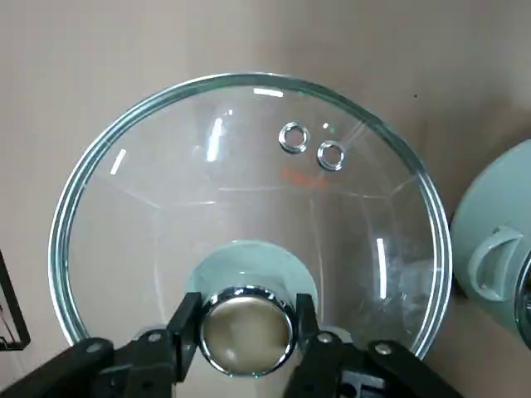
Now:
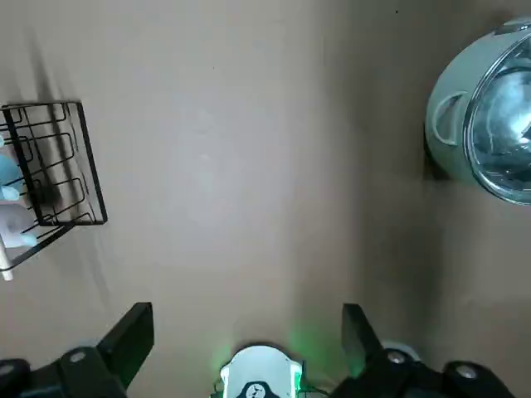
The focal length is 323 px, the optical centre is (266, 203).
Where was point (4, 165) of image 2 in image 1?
out of view
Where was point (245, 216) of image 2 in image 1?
hidden
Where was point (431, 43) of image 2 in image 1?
[459, 137]
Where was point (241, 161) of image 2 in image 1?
hidden
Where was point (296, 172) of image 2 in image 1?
hidden
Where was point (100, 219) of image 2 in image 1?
[20, 342]
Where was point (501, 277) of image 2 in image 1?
out of view
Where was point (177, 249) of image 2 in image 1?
hidden
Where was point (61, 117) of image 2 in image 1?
out of view
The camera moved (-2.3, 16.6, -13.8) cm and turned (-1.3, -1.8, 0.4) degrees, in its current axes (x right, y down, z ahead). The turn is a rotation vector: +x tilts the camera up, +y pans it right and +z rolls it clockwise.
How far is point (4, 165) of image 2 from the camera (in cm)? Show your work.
Match in image 1: out of view, so can't triangulate
Depth ≈ 55.3 cm
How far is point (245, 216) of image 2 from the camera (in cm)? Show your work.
Match in image 1: hidden, so can't triangulate
Depth ≈ 61.4 cm
